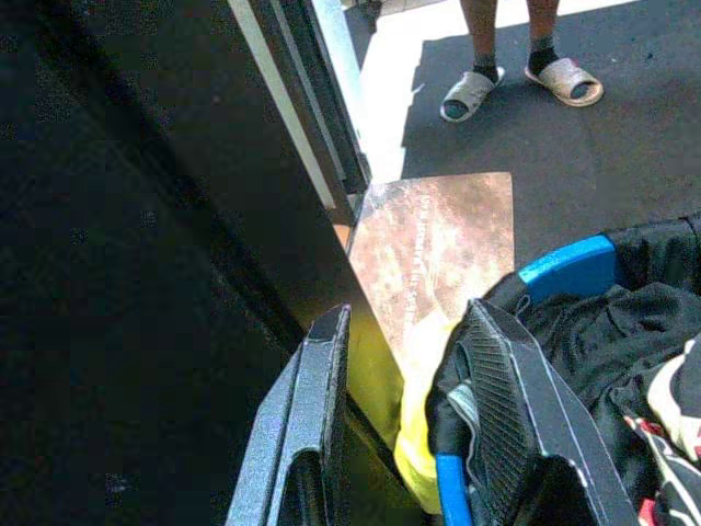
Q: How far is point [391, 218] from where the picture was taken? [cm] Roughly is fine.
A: That's 107cm.
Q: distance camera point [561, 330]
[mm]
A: 326mm, roughly.
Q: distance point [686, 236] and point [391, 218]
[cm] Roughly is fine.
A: ~78cm
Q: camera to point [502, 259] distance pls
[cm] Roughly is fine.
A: Depth: 92cm.
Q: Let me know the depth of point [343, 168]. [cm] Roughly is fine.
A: It's roughly 109cm from the lens.
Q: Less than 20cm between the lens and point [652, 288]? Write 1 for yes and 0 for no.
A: 0
